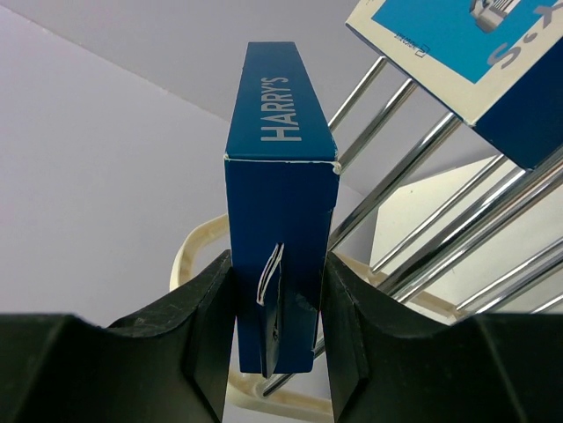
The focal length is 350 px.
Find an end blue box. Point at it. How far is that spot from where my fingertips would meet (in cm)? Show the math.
Where the fingertips would meet: at (272, 254), depth ≈ 14.9 cm
End blue box: at (282, 167), depth ≈ 9.7 cm
Ahead = object depth − fingertip depth = 9.7 − 14.9 = -5.2 cm
Right of the fingertips ≈ 0.4 cm
Down from the fingertips ≈ -3.1 cm
Distance = √(ahead² + right² + down²) = √((-5.2)² + 0.4² + (-3.1)²) = 6.1 cm
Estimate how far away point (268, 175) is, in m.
0.098
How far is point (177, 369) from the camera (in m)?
0.064
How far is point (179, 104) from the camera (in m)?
0.625
